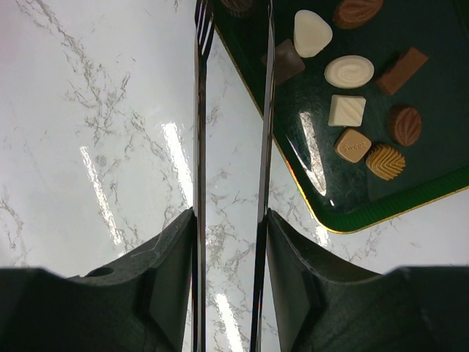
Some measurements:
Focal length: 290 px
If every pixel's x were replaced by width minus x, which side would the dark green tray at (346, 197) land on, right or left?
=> left
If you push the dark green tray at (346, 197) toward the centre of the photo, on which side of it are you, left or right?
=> right
